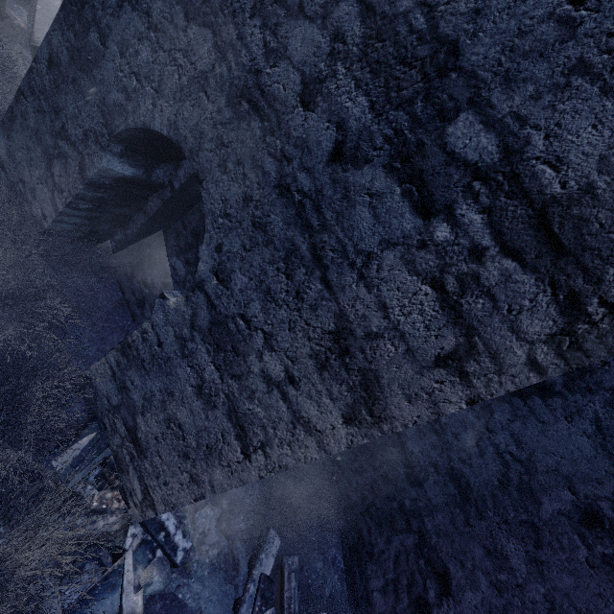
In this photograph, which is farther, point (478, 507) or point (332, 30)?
point (478, 507)

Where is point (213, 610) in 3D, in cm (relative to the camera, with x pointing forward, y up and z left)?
(254, -251, 77)

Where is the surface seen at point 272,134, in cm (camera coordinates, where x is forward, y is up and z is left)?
(153, 86, 17)

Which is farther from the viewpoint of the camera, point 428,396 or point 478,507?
point 478,507

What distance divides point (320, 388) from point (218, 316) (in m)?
0.72

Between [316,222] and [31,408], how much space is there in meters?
2.25

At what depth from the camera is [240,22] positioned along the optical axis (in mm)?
1552

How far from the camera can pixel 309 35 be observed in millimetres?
1404

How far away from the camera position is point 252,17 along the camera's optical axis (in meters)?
1.52

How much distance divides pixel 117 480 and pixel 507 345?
8.09 feet

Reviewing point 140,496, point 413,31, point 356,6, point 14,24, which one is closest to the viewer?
point 413,31

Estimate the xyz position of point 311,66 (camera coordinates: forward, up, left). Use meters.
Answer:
(1.41, 1.11, -0.02)

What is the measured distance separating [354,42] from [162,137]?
1.36 metres

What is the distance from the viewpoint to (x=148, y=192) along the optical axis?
101 inches

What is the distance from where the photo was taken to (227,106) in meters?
1.62

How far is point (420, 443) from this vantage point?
146 inches

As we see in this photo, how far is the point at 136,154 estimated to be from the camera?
2.28 m

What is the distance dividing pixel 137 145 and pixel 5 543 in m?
2.56

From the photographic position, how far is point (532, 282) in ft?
3.68

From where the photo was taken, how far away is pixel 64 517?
1.85 metres

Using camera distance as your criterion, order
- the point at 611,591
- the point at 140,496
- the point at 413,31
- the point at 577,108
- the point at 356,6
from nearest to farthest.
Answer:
the point at 577,108 < the point at 413,31 < the point at 356,6 < the point at 140,496 < the point at 611,591

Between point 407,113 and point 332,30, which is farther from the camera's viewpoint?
point 332,30

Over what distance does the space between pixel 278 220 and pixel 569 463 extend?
3.77 m
